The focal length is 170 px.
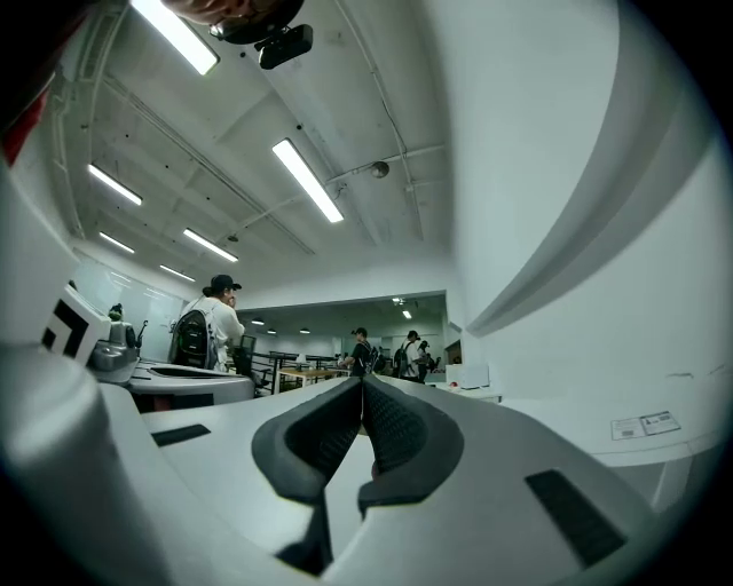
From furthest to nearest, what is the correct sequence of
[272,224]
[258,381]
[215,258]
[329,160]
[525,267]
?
[215,258]
[272,224]
[258,381]
[329,160]
[525,267]

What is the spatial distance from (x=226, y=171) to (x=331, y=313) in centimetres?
422.1

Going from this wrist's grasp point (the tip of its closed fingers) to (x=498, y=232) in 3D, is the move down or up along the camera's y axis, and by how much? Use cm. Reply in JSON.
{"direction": "up", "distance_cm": 36.5}

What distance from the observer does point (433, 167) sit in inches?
64.59

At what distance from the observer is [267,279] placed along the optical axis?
4112mm

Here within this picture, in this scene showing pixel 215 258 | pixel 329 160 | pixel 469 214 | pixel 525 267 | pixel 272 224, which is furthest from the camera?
pixel 215 258

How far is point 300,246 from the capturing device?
11.541 feet

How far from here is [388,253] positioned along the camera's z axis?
3047 mm

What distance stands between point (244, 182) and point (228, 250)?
8.720ft

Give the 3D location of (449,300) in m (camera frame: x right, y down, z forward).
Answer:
(1.230, 0.161, 2.379)

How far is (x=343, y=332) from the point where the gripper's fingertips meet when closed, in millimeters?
4920

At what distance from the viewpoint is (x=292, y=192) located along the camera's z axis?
2.325 metres

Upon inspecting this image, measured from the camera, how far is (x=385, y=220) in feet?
8.757

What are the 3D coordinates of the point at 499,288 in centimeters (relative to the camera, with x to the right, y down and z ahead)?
(80.8, -0.2, 88.8)

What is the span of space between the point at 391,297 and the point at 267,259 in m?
3.554

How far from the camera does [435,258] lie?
8.790 feet

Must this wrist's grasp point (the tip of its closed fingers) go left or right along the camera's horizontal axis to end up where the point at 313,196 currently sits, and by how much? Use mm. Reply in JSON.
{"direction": "left", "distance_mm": 577}

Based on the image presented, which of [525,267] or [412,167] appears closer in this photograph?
[525,267]

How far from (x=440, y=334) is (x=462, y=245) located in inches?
124.98

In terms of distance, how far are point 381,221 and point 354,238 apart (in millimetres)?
737

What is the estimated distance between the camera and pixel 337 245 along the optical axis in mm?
3483

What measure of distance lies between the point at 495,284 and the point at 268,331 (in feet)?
20.262

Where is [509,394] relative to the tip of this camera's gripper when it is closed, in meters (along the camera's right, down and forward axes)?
(1.136, 0.771, 0.898)

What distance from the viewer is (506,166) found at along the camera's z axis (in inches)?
20.71

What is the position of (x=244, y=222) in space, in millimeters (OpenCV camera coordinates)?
(-2496, -1387, 3052)

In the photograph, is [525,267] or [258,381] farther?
[258,381]

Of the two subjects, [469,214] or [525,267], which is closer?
[525,267]
